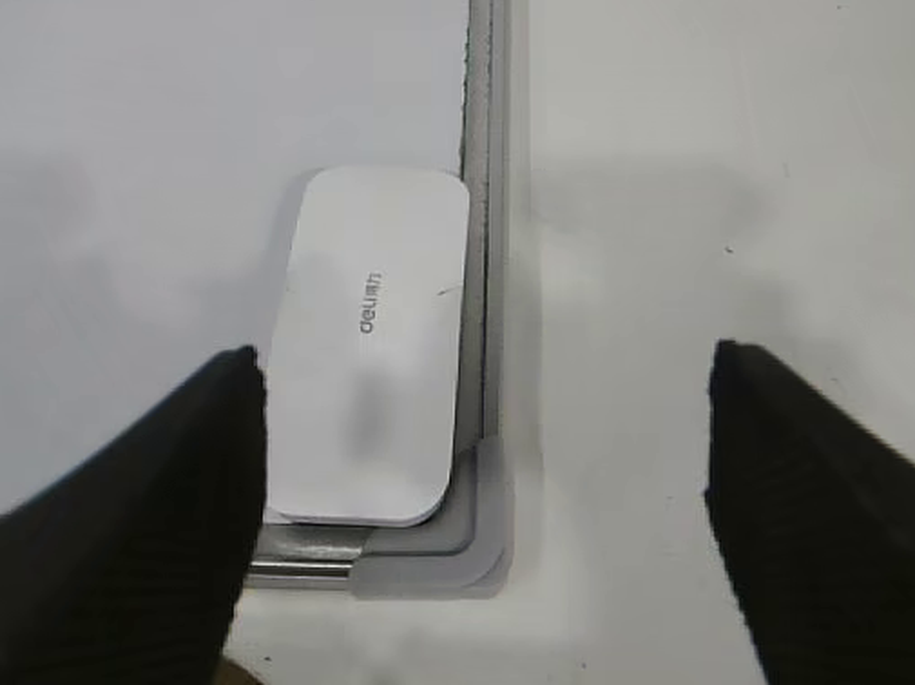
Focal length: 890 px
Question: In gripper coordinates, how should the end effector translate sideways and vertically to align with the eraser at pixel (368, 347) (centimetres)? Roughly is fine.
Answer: To line the gripper up with the eraser at pixel (368, 347) in its own frame, it should move 4 centimetres left and 9 centimetres down.

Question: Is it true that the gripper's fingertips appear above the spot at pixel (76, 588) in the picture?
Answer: Yes.

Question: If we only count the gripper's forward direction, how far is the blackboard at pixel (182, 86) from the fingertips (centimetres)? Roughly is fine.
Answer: Close to 29 centimetres.

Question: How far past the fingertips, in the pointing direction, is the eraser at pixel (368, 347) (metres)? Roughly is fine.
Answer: Roughly 0.15 metres ahead of the tips.

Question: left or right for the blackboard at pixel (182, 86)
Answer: Left, as far as I can tell.

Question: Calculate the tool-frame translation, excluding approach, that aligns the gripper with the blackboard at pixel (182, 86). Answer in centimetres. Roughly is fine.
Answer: The gripper should go 13 centimetres left and 4 centimetres down.

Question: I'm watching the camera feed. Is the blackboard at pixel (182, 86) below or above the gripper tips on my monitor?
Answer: In the image, the blackboard at pixel (182, 86) is above the gripper tips.

